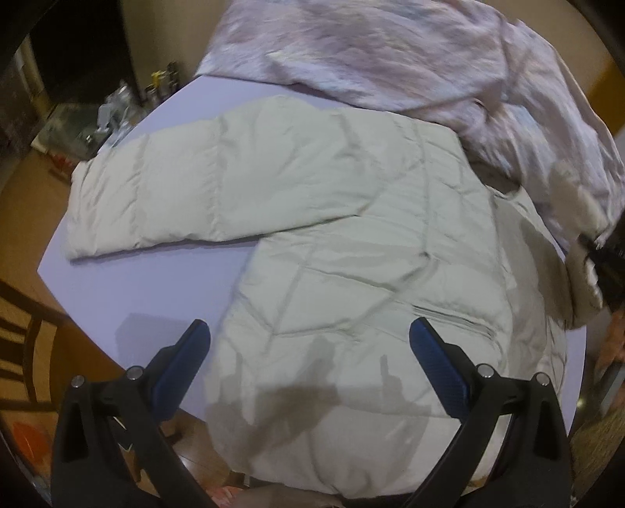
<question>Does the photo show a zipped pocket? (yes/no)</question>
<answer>Yes</answer>
